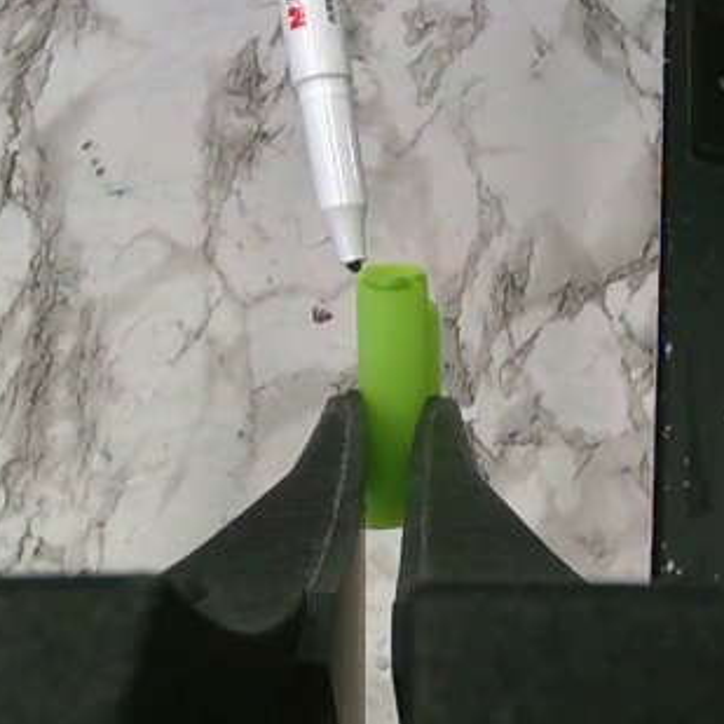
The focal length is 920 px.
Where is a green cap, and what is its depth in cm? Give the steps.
Pixel: (399, 345)
Endpoints: (362, 397), (437, 395)
Apparent span = sqrt((437 - 362)^2 + (397 - 395)^2) = 75 px
True span ≈ 1.2 cm
Depth = focal length * true span / apparent span = 920 * 1.2 / 75 = 14.7 cm
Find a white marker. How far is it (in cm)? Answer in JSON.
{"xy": [310, 5], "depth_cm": 14.3}
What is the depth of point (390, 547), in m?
0.12
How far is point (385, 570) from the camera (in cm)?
11.6
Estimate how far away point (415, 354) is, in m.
0.14
